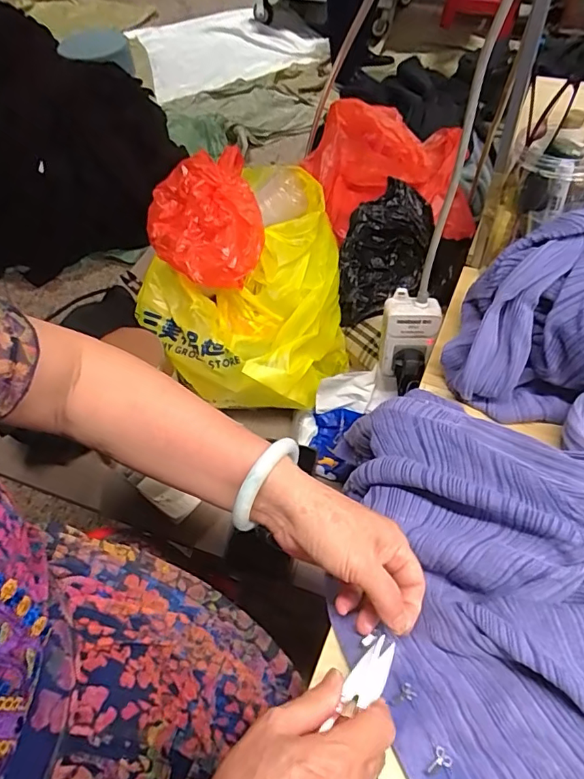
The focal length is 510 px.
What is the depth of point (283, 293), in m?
0.630
